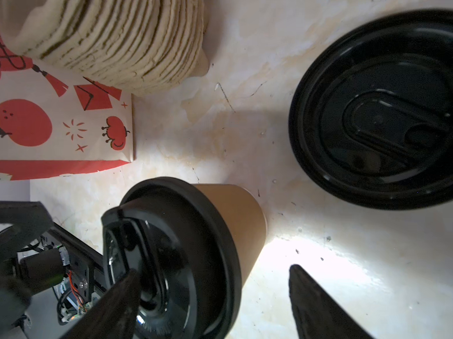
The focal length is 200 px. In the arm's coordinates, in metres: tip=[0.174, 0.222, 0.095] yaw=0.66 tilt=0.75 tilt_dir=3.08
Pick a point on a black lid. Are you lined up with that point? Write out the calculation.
Black lid: pixel (166, 232)
Going straight down, the gripper lands at: (216, 278)
Gap right in the image ≈ -0.013 m
Gap up in the image ≈ 0.023 m
Image right, in the arm's axes = (cos(yaw), sin(yaw)) = (cos(0.66), sin(0.66)) = (0.790, 0.613)
Image up, in the arm's axes = (-sin(yaw), cos(yaw)) = (-0.613, 0.790)
Move = gap right × image right + gap up × image up = -0.013 × (0.790, 0.613) + 0.023 × (-0.613, 0.790) = (-0.024, 0.010) m
Goal = tip + move = (0.174, 0.222) + (-0.024, 0.010) = (0.150, 0.232) m
Length of the move = √((-0.024)² + 0.010²) = 0.026 m
Lined up (within 0.02 m)? 0.026 ≥ 0.02, so no
